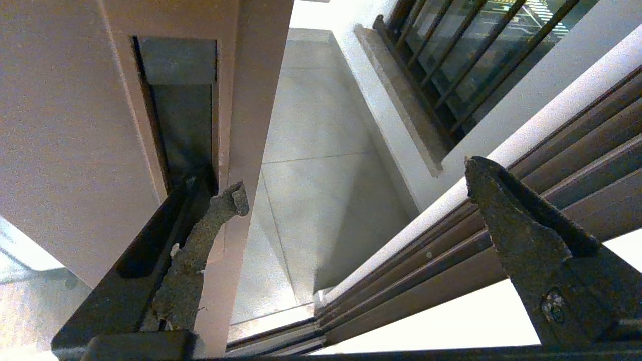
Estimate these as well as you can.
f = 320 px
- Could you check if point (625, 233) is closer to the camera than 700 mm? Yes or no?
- yes
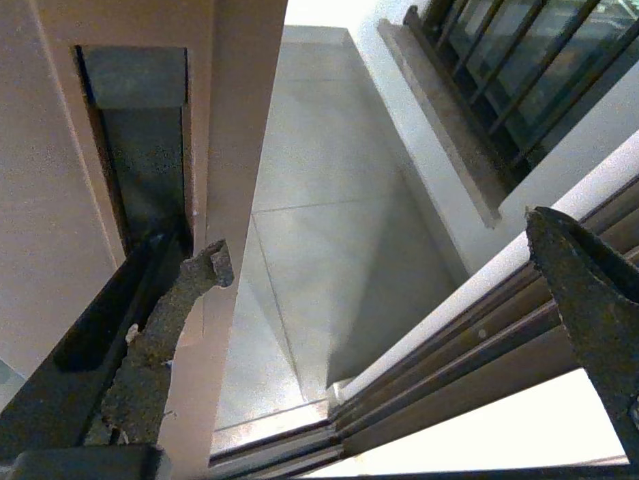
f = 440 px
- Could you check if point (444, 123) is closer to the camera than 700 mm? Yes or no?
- no
